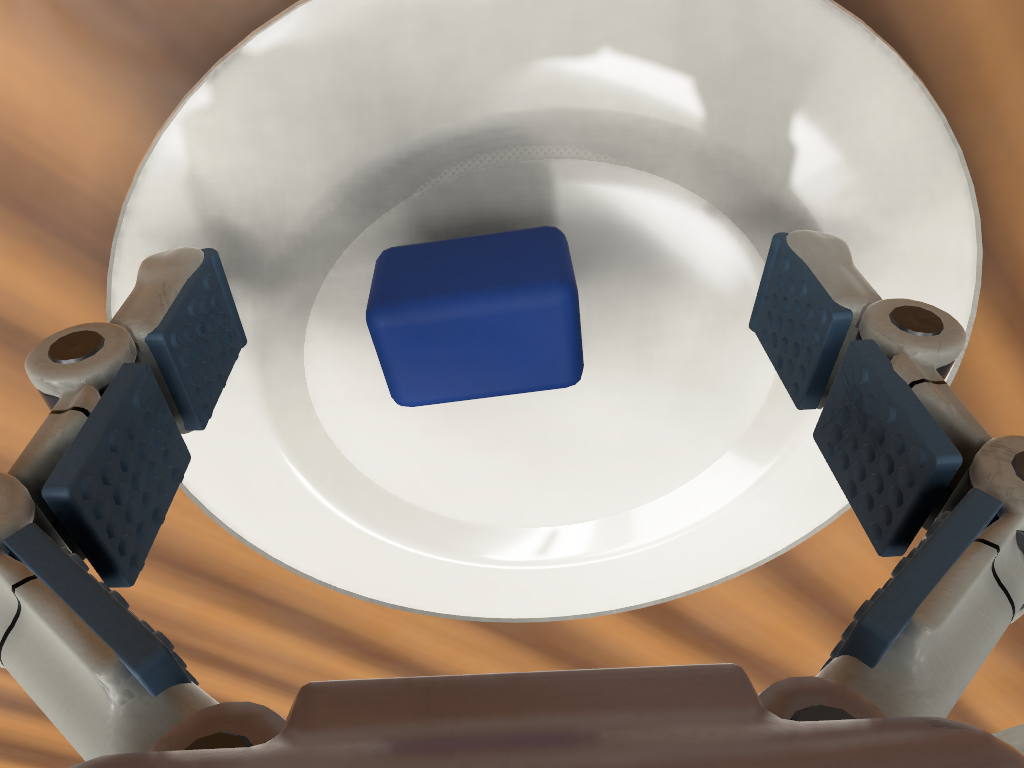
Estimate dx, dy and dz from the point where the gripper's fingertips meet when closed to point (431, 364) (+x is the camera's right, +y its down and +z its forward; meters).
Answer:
(-0.013, 0.016, -0.008)

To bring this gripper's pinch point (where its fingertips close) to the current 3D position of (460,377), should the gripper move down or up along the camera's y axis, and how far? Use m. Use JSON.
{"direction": "down", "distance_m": 0.019}

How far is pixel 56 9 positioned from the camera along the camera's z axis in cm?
12.6

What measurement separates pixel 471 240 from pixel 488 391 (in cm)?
3.1

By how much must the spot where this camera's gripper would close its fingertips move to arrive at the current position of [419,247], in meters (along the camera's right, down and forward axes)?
(-0.016, -0.008, -0.001)

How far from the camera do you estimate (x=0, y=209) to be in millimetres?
151

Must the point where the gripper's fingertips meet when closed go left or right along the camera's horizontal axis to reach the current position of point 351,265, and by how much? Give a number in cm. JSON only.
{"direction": "left", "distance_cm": 3.5}

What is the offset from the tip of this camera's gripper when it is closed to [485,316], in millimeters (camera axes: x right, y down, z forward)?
(-2, 8, -15)

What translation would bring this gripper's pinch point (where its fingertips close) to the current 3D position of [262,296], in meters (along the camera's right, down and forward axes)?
(-0.054, 0.000, 0.015)

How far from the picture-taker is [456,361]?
0.13 meters

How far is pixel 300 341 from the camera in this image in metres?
0.17

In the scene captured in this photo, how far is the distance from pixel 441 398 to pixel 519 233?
3.7 cm

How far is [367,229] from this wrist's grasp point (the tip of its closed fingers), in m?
0.04

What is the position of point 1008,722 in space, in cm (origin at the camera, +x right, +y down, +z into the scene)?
(26.8, 18.3, 36.8)

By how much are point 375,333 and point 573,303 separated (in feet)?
0.12

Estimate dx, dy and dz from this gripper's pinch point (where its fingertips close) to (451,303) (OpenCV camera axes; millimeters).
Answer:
(-8, 5, -15)

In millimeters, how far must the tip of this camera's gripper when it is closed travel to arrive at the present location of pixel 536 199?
24

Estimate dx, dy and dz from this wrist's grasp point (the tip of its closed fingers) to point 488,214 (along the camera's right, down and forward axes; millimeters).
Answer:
(-3, -18, 13)

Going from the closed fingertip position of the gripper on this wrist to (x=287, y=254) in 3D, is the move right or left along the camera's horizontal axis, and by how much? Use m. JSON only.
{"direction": "left", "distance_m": 0.046}

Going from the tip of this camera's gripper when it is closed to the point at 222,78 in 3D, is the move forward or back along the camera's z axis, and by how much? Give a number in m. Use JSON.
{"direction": "back", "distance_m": 0.018}
